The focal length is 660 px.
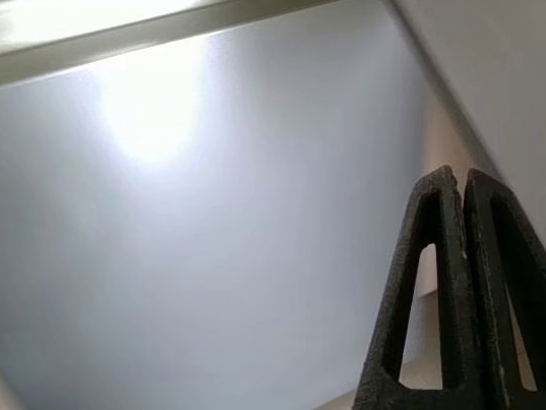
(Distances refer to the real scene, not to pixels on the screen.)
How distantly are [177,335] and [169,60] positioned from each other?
1.357 ft

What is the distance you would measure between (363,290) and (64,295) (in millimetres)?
454

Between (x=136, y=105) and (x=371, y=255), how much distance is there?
45.9cm

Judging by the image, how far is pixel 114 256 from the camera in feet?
2.785

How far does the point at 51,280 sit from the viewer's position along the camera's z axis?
836mm

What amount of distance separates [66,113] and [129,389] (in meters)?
0.450

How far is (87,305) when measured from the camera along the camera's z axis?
0.879 m

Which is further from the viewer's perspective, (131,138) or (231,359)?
(231,359)

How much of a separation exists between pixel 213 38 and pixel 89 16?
12.8 centimetres

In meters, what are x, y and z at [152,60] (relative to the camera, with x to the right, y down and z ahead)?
(-0.123, -0.151, 0.721)

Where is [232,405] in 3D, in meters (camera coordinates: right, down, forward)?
(-0.065, 0.329, 1.115)

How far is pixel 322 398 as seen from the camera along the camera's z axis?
121.2 centimetres

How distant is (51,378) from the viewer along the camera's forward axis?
92.7 centimetres

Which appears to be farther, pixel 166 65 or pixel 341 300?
pixel 341 300

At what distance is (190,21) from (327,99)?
191mm

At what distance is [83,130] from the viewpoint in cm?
74.2

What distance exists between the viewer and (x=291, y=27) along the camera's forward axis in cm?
75.8

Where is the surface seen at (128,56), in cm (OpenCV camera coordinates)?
(-14.4, -15.2, 71.2)

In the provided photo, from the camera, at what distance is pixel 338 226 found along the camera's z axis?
0.972 meters

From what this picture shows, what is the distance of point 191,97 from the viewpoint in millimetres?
763
